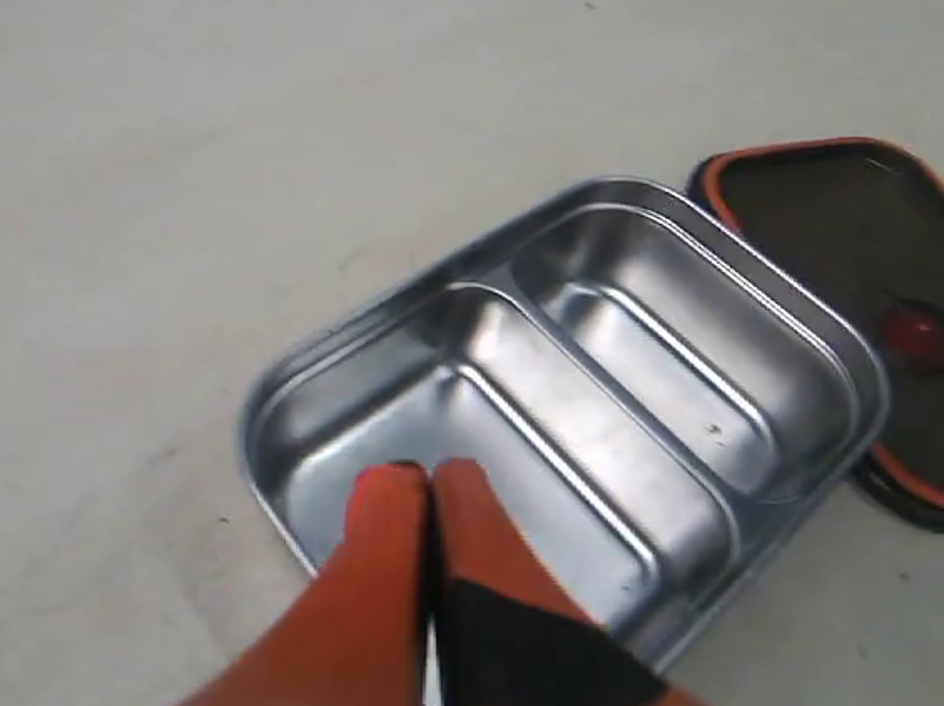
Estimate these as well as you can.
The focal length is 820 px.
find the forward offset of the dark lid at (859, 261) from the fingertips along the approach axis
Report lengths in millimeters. 309 mm
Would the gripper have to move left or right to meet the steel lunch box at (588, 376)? right
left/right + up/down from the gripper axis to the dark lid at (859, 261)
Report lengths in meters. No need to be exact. right by 0.23 m / down by 0.06 m
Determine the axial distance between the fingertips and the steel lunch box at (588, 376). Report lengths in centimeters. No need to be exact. 18 cm
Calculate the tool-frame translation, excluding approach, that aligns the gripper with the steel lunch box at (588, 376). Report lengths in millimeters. right by 62 mm / down by 62 mm
